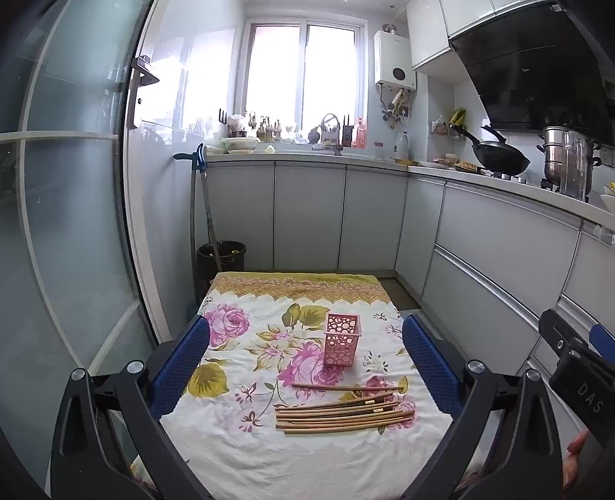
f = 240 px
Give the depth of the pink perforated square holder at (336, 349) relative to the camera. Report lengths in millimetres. 478
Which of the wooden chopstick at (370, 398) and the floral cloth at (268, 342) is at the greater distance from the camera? floral cloth
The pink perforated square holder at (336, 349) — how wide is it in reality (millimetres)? 68
